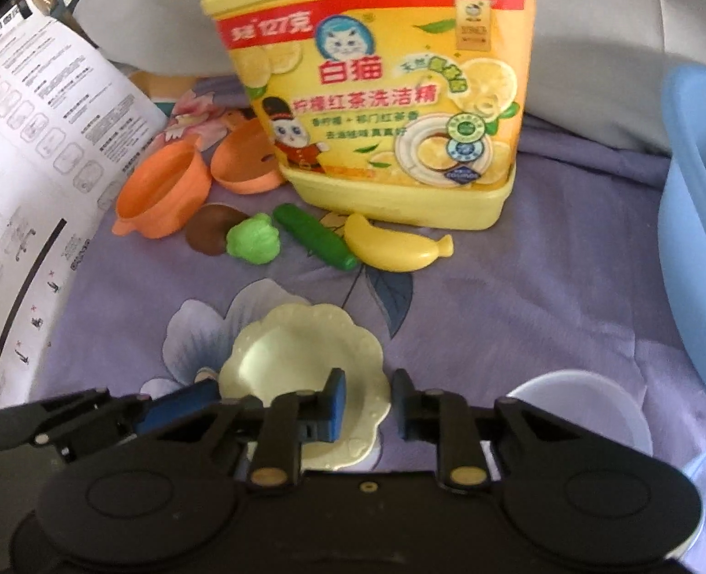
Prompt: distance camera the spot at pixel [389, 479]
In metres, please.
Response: 0.055 metres

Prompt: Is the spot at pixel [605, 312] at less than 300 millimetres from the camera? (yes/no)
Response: Yes

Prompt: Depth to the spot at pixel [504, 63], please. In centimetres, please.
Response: 10.0 centimetres

